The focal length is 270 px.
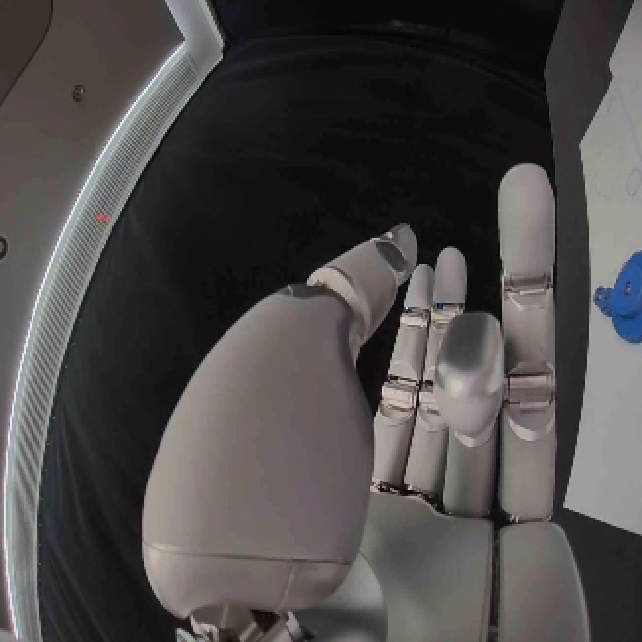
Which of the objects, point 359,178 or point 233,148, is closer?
point 359,178

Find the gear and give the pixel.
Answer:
(631, 282)

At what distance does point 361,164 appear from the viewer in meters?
0.649

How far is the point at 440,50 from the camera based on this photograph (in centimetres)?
68.1

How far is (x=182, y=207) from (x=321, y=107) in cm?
56.3

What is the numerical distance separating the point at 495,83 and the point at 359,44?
0.505 m

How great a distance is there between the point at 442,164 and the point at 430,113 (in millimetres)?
163

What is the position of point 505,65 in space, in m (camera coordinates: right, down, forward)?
(0.572, -0.682, 0.593)

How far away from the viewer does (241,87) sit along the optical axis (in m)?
0.984

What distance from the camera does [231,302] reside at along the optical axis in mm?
694

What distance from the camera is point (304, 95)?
809mm

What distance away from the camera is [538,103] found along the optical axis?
52.2 centimetres

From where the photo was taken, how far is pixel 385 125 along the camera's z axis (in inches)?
25.88

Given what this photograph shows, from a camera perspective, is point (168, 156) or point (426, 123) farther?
point (168, 156)

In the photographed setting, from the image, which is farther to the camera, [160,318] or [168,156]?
[168,156]

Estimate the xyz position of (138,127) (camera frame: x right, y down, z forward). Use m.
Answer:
(-0.930, -0.778, 1.063)

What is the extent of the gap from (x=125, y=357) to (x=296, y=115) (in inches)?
34.68

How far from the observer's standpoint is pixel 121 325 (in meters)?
0.874
